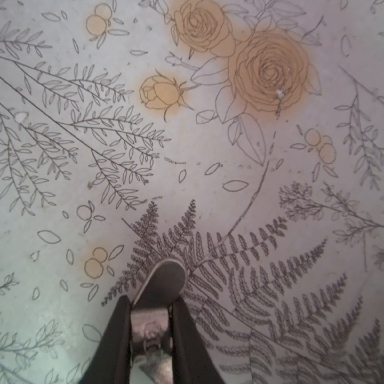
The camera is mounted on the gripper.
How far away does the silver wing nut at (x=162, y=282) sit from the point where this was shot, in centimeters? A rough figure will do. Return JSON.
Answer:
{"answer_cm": 9}
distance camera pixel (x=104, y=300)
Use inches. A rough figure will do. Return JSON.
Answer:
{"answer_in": 4}
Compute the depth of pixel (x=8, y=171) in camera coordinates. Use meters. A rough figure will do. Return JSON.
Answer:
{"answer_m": 0.09}
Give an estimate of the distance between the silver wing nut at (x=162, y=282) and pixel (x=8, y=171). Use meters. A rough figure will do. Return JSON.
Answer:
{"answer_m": 0.08}
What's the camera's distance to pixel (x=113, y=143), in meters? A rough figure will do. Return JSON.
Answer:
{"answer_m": 0.10}
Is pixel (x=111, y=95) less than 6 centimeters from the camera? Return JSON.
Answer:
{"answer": false}
